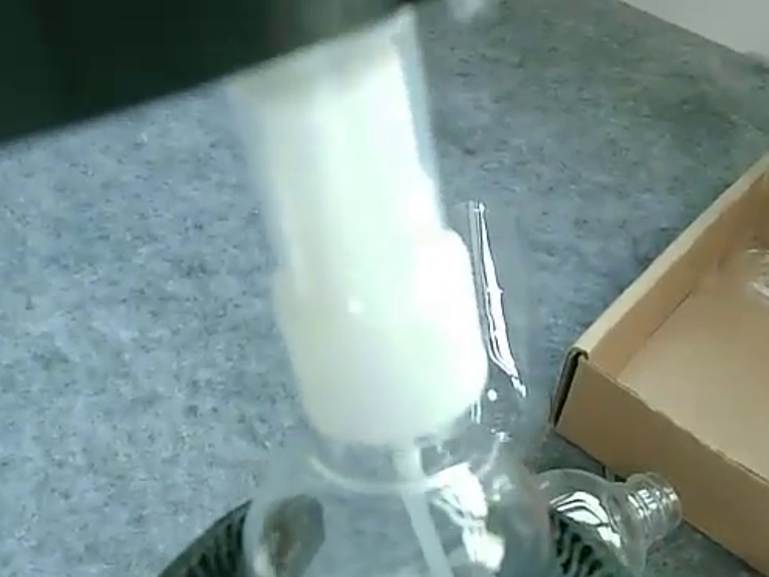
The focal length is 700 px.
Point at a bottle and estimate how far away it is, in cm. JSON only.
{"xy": [634, 514], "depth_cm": 19.8}
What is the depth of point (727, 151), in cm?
36.3
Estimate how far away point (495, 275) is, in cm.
29.4
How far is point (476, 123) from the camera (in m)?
0.370
